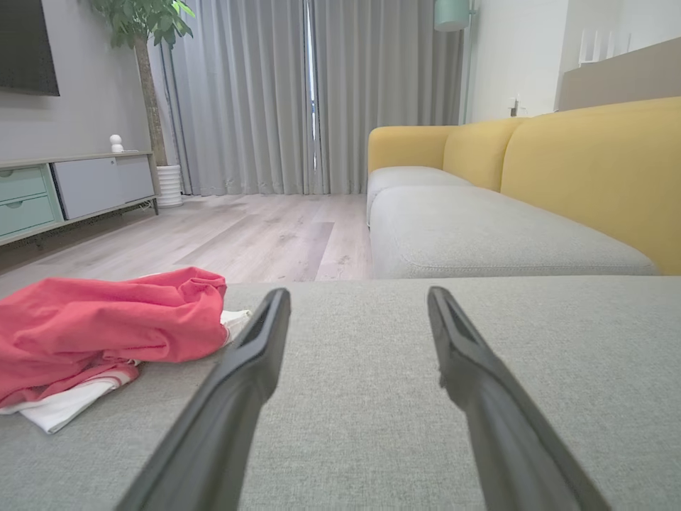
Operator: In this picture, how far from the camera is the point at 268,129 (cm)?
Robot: 369.5cm.
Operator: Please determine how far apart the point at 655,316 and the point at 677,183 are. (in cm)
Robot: 54.2cm.
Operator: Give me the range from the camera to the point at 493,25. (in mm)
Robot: 2576mm.
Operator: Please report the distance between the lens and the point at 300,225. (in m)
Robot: 2.437m.
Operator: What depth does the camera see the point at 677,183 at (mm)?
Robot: 680mm.
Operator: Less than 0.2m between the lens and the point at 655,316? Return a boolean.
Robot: False
